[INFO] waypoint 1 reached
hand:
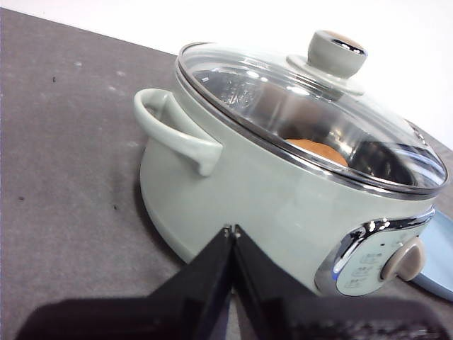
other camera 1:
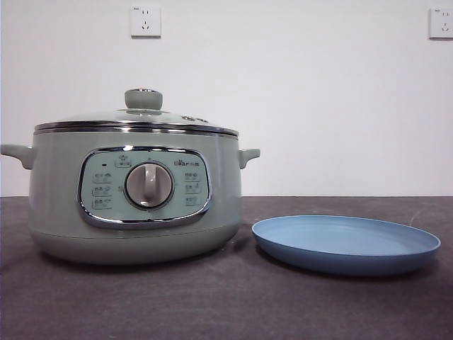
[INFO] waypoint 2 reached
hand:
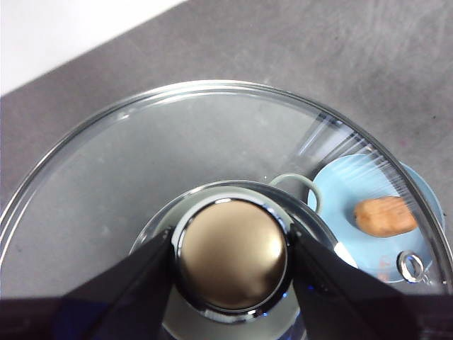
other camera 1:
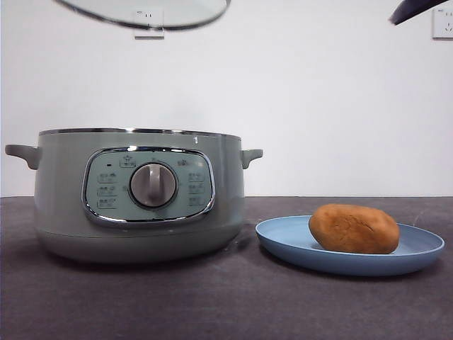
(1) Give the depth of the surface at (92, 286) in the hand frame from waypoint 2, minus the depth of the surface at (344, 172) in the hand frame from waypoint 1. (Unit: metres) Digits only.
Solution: -0.094
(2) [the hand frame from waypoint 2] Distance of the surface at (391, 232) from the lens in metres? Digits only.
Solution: 0.459
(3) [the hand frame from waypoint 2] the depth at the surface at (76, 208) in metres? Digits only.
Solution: 0.514
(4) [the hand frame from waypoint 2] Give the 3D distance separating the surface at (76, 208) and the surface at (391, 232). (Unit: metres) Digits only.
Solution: 0.478
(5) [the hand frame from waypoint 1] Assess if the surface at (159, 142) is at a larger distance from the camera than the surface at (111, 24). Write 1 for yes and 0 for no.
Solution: 0
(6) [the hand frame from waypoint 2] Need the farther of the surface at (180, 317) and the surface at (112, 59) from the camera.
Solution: surface at (112, 59)
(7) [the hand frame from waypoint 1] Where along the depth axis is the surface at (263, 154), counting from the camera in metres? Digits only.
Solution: 0.183
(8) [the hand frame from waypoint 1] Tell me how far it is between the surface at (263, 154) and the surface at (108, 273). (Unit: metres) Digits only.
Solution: 0.144
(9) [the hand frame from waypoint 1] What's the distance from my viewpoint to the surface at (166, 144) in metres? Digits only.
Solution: 0.188
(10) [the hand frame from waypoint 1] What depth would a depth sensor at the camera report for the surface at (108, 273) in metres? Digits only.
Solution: 0.232
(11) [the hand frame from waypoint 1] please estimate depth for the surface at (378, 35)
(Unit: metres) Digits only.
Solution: 0.908
